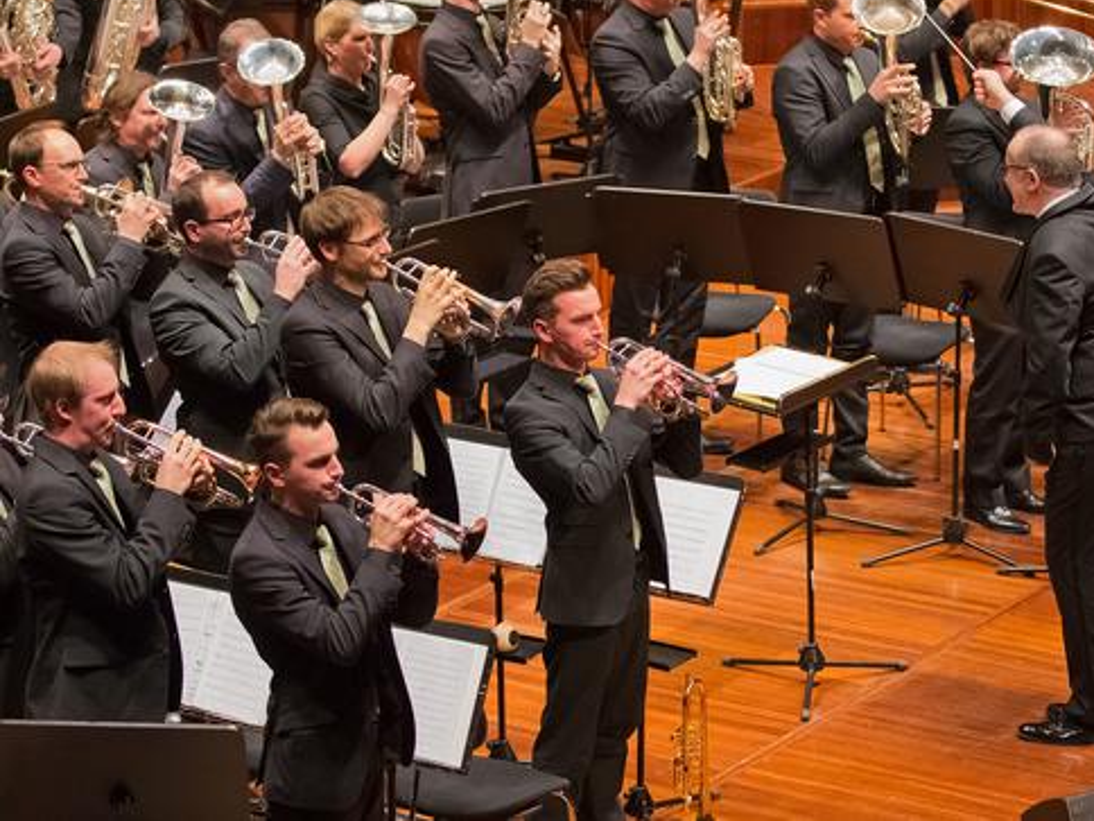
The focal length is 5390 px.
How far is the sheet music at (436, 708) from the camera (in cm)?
1038.3
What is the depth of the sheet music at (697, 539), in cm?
1185.2
